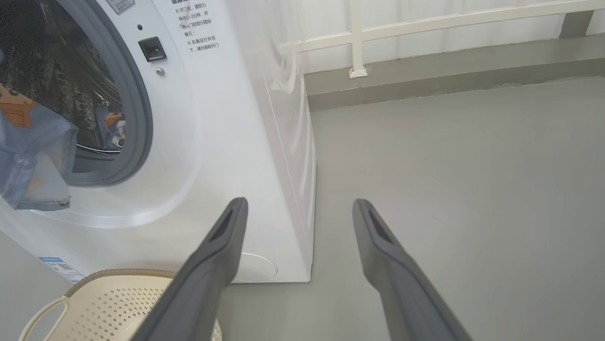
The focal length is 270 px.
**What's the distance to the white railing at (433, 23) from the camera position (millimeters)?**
870 millimeters

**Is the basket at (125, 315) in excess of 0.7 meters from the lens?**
no

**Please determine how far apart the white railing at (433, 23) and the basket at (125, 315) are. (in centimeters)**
117 centimeters

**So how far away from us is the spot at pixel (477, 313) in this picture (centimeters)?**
42 centimeters

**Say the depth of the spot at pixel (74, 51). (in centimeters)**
54 centimeters

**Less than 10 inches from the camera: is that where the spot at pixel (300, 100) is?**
no

